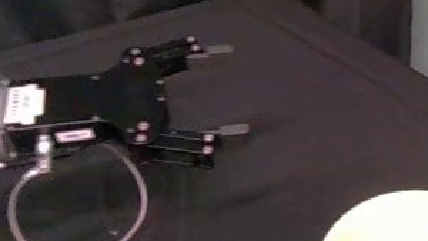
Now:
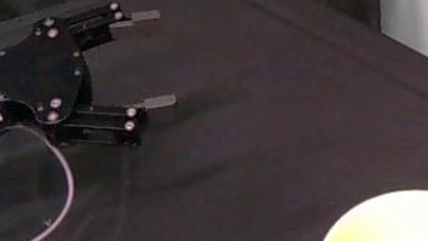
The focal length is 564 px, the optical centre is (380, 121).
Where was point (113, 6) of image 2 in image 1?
[190, 39]
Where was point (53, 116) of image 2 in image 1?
[141, 137]
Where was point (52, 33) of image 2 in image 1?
[138, 61]
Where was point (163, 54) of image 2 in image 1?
[212, 79]
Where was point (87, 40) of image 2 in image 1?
[166, 69]
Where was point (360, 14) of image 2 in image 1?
[391, 49]
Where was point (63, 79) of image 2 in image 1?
[148, 104]
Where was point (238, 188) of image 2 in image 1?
[288, 211]
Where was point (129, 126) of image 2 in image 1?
[207, 150]
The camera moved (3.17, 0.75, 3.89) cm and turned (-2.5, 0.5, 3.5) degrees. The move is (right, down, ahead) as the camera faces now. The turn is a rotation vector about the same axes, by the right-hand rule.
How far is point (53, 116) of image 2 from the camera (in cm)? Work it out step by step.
In image 1: (141, 137)
Lens distortion: small
Corrected for the turn = (141, 137) rotated by (2.5, -0.5, -3.5) degrees = (136, 127)
Shift in x = 136 - 53 = 83 px
Pixels from centre = 136 - 380 = -244 px
Depth = (focal length * move right - pixels from centre * move ahead) / shift = (564 * 3.17 - (-244) * 3.89) / 83 = (1787.88 - (-949.16)) / 83 = 2737.04 / 83 = 33.0 cm
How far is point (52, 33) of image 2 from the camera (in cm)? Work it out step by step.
In image 1: (138, 61)
Lens distortion: too large to triangulate
Depth by eye ~ 35.6 cm
